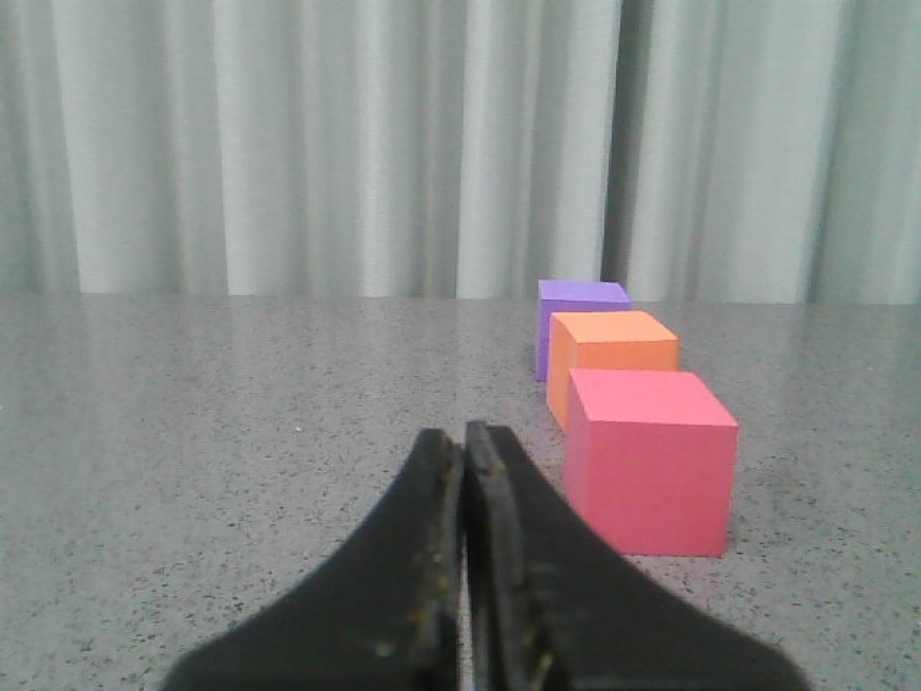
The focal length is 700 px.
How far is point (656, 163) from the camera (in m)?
0.689
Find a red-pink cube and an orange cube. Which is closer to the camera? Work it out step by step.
Red-pink cube: pixel (651, 435), depth: about 28.4 cm
Orange cube: pixel (586, 339), depth: about 38.6 cm
Comparison: 28.4 < 38.6
Closer to the camera: red-pink cube
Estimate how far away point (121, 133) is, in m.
0.674
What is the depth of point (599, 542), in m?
0.077
